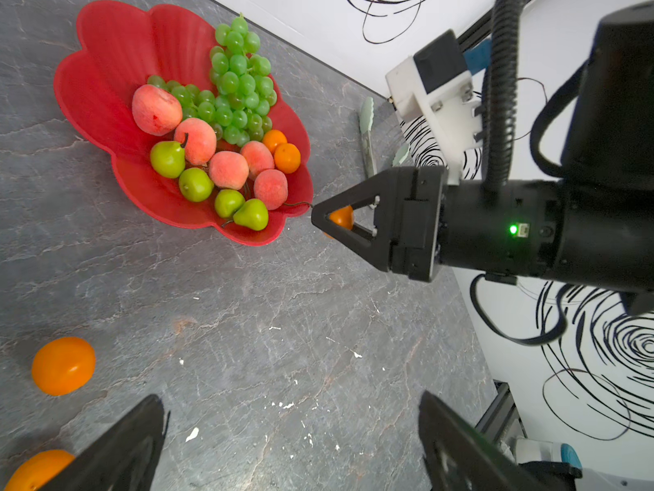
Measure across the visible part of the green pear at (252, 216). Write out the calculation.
True span ≈ 3.0 cm
Edges: (242, 206), (264, 227)
Apparent span = √((264 - 242)² + (227 - 206)²) = 30 px
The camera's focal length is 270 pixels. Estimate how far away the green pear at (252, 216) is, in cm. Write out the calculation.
Depth = focal length · true span / apparent span = 270 · 3.0 / 30 = 27.0 cm
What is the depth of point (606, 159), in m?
0.12
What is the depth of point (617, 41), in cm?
10.8
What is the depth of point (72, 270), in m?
0.21
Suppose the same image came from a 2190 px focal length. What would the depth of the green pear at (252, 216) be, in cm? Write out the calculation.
Depth = focal length · true span / apparent span = 2190 · 3.0 / 30 = 219.0 cm
